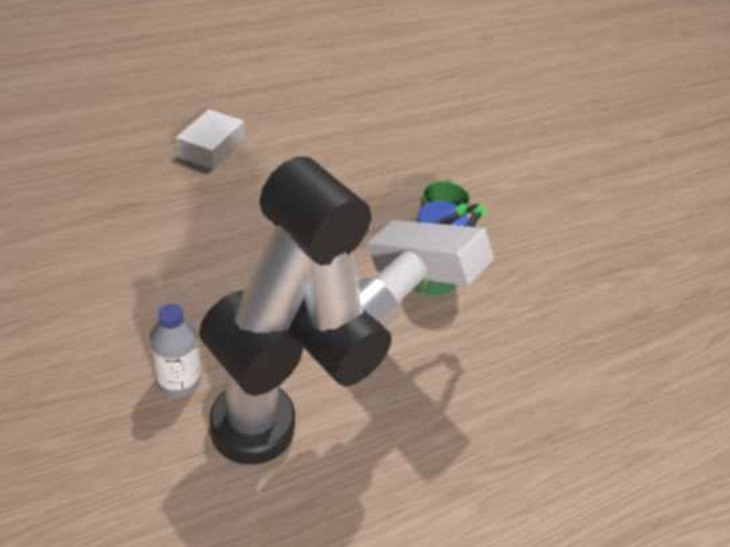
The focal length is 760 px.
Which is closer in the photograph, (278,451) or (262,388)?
(262,388)

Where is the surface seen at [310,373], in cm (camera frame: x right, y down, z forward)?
(-7.5, 13.7, 104.8)

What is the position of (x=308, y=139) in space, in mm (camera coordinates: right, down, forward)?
(-110, -257, 1445)

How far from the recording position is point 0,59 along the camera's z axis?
5.116ft

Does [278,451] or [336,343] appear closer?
[336,343]

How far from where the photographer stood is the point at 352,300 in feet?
2.703

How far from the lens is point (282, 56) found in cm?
166.5

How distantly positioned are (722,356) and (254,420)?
70.2cm

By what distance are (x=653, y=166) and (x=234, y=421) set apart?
38.94 inches

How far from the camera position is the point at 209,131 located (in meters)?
1.362

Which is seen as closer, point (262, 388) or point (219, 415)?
point (262, 388)

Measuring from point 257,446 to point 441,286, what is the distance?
38.6 cm

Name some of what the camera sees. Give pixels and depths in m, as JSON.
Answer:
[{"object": "box", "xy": [210, 139], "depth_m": 1.345}, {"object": "bottle", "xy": [175, 352], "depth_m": 0.941}]

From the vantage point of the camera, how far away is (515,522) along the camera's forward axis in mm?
918

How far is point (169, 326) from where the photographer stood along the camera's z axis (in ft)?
3.041

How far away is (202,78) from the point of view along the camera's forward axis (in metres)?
1.573

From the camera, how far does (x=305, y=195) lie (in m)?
0.755

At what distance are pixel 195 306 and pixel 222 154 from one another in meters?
0.362
